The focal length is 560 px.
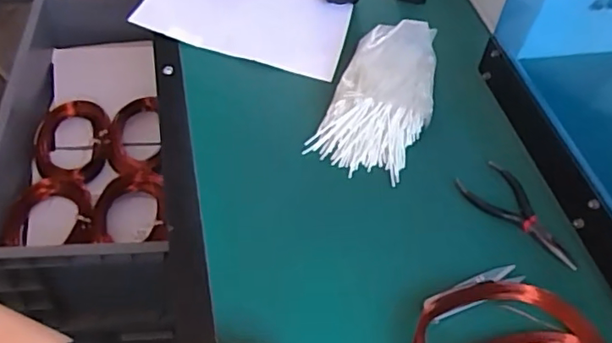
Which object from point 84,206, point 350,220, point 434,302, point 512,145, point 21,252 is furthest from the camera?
point 84,206

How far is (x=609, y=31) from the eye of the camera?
2.327 feet

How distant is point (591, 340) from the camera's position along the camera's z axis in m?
0.460

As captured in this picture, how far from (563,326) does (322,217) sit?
0.222 metres

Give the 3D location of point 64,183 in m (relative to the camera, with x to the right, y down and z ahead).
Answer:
(-0.402, 0.020, 0.932)

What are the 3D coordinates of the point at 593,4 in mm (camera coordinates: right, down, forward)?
(341, -198, 676)

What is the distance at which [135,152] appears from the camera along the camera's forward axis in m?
1.056

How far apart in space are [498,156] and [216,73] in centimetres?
32.4

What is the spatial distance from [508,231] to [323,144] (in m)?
0.197

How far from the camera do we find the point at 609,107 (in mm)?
641

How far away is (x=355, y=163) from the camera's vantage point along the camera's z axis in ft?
1.873

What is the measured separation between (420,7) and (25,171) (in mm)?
718

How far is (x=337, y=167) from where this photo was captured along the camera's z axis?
568 mm

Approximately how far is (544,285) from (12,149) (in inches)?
34.43

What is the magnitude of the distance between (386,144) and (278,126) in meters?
0.113

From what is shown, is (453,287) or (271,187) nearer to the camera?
(453,287)

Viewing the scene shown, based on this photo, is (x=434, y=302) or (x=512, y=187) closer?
(x=434, y=302)

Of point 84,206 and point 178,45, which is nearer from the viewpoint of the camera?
point 178,45

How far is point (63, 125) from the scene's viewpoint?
3.423ft

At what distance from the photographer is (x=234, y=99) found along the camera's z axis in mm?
621

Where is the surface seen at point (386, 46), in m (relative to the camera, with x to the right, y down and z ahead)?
(0.092, -0.142, 0.644)

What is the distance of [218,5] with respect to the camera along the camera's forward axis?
738 mm

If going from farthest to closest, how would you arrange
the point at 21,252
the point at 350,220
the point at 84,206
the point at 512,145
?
the point at 84,206 → the point at 21,252 → the point at 512,145 → the point at 350,220
